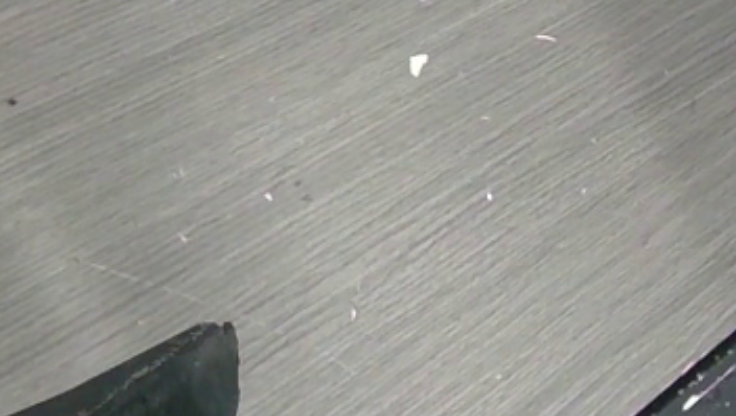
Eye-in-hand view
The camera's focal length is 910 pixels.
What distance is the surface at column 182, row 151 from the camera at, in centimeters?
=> About 33.9 centimeters from the camera.
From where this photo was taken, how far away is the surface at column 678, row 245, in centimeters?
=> I'd estimate 42.4 centimeters.
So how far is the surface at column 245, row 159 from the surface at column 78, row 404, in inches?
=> About 9.4 inches apart.
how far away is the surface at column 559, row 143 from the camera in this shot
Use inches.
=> Looks like 15.7 inches.
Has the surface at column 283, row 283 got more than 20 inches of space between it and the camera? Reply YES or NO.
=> NO
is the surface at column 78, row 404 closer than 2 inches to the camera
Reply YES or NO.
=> NO
